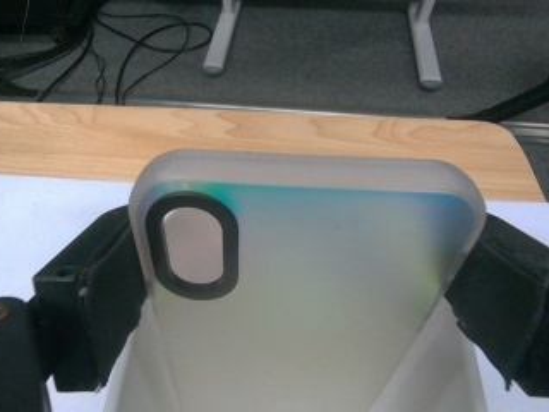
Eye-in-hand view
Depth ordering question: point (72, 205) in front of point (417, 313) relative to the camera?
No.
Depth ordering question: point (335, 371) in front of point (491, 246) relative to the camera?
No.
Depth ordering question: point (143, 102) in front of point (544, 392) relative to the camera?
No.
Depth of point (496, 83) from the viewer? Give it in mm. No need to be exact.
1326 mm.
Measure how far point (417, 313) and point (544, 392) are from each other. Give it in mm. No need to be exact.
25 mm.
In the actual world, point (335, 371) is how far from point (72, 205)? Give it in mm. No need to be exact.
209 mm.
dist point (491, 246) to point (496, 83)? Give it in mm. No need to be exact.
1509 mm.
